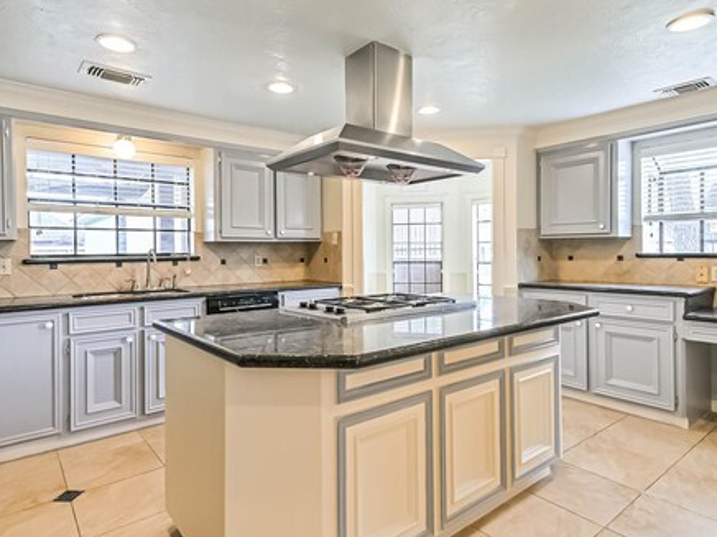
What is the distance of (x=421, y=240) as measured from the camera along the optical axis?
18.1 feet

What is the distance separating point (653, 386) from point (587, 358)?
493 millimetres

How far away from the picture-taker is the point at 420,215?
217 inches

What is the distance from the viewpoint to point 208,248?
420 centimetres

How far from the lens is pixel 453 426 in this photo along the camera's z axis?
1946mm

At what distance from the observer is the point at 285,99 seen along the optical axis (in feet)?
10.7

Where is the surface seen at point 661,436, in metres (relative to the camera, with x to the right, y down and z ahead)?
(2.02, 1.11, 3.12)

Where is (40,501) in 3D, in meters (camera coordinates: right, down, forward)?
(-1.62, 1.18, 2.37)

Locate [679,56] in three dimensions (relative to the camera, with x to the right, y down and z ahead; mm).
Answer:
(1873, -1241, 2623)

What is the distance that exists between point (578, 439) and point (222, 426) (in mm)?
2472

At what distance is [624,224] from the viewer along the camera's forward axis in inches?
153

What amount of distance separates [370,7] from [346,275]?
2683 mm

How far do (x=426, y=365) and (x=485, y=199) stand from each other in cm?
380

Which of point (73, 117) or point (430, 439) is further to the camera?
point (73, 117)

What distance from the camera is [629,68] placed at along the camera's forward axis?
279cm

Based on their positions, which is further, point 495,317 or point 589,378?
point 589,378

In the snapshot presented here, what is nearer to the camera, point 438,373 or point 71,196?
point 438,373

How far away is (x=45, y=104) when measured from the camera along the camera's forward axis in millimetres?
3008

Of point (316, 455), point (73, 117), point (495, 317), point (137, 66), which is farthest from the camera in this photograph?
point (73, 117)

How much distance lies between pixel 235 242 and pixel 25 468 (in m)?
2.28

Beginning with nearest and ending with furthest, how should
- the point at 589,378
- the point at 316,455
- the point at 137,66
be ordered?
the point at 316,455 → the point at 137,66 → the point at 589,378

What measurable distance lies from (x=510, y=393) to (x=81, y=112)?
333 cm

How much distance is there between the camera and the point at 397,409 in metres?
1.73
